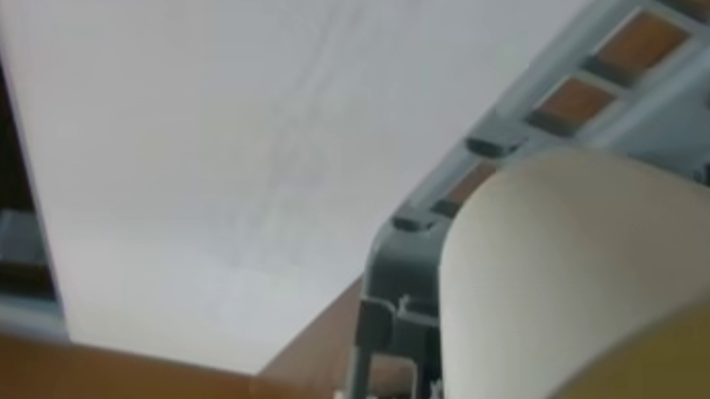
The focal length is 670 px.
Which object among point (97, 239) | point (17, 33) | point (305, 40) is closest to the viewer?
point (305, 40)

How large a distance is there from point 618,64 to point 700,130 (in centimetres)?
4.4

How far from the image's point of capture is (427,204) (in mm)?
353

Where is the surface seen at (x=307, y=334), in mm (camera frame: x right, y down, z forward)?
(-66, 199, 995)

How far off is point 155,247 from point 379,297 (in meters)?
0.507

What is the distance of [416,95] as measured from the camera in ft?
1.576

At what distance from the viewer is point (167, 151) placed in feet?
2.042

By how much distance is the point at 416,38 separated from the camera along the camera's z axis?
0.430 m

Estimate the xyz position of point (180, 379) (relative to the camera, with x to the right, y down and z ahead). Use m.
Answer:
(-0.339, 0.358, 1.368)

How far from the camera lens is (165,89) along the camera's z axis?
21.24 inches

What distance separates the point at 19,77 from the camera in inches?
22.38

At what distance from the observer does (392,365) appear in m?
0.377

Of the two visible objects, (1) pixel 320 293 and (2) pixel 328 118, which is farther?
(1) pixel 320 293

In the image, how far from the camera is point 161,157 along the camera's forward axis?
636 mm

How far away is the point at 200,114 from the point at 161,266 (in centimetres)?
38.3

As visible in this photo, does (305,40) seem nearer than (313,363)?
Yes

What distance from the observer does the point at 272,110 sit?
1.752 feet

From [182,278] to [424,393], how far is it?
60.5 centimetres

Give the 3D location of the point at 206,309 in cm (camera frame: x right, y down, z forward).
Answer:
(-21.4, 16.4, 102.4)

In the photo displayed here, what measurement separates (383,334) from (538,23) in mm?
207

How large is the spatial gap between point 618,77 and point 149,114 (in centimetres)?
42.8

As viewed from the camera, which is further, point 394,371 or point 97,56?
point 97,56

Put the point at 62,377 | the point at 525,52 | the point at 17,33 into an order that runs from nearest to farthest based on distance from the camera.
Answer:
the point at 525,52
the point at 17,33
the point at 62,377
